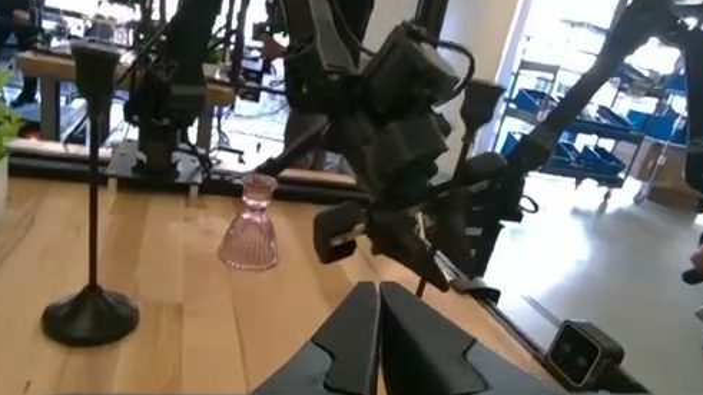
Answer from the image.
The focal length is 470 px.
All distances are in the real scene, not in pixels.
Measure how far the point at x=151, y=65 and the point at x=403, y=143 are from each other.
roughly 0.38 m
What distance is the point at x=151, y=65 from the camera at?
0.59 m or so.
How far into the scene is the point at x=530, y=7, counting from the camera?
3.98 m or so.
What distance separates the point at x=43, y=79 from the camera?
About 1.67 m from the camera.
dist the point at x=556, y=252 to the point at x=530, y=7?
2.07 m or so.
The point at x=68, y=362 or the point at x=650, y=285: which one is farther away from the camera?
The point at x=650, y=285 is further.
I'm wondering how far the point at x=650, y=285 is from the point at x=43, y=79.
It's about 3.61 m.
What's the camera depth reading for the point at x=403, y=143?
Close to 0.39 m.
